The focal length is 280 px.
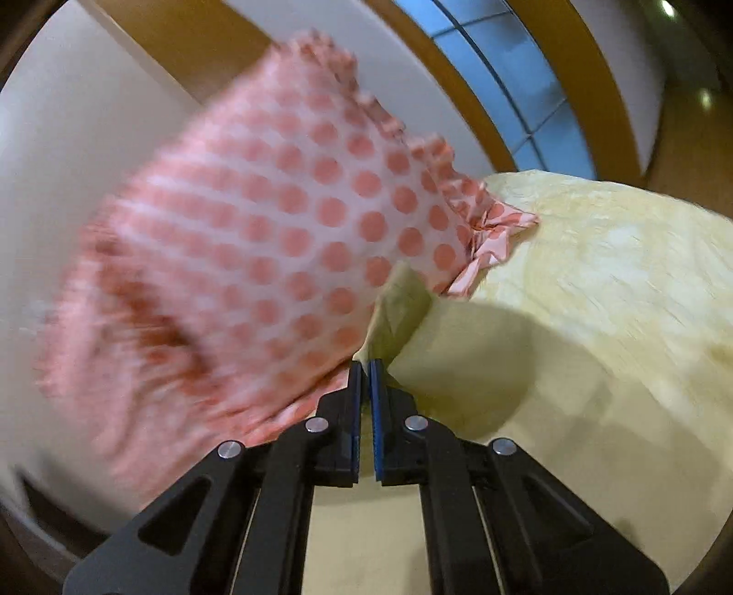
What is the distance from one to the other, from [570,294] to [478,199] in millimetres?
169

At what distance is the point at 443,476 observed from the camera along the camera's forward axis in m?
0.055

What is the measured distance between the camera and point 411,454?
0.221ft

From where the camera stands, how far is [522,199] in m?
0.264

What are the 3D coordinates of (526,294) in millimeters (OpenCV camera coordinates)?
(123, -6, 191)

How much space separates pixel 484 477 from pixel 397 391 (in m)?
0.044

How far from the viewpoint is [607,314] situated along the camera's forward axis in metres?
0.133

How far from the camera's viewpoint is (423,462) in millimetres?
65

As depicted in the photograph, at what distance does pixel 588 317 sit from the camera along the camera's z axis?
0.143 metres

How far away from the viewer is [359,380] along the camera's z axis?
0.103 m

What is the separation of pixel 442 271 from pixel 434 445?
21.4cm

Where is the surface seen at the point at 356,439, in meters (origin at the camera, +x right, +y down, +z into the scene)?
(-0.003, 0.039, 0.074)

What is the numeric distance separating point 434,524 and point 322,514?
0.618ft

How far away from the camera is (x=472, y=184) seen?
30.0 cm

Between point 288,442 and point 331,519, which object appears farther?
point 331,519

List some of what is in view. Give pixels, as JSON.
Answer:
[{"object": "bedspread", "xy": [619, 284]}]

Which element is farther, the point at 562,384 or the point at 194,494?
the point at 562,384

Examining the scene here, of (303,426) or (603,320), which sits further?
(603,320)
